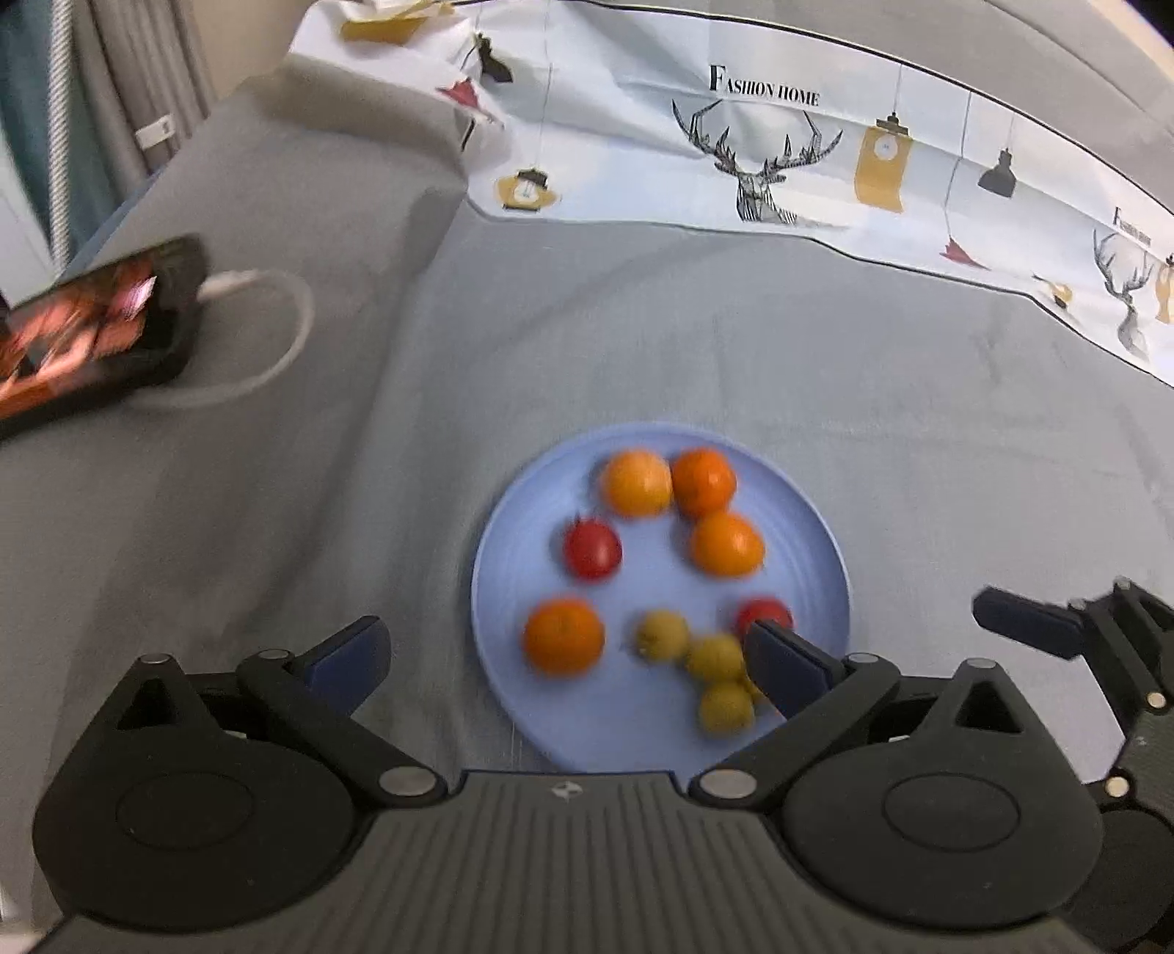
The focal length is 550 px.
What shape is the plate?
Round

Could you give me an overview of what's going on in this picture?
A dark gripper reaches toward a blue plate holding orange, red and greenish fruits on a grey cloth. The cloth has a white border printed with deer heads and hanging lamps, and a device with a lit screen and a white cable lies off to the left.

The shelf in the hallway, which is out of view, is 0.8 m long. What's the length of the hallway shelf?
0.8 m

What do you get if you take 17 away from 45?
28

With the gripper opened to 62 millimeters, will the yellow fruit at (662, 635) fit between the fingers?
yes

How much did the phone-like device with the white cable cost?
The photo can't show what that device cost.

What depth does the camera see the yellow fruit at (662, 635) at?
Looks like 255 millimeters.

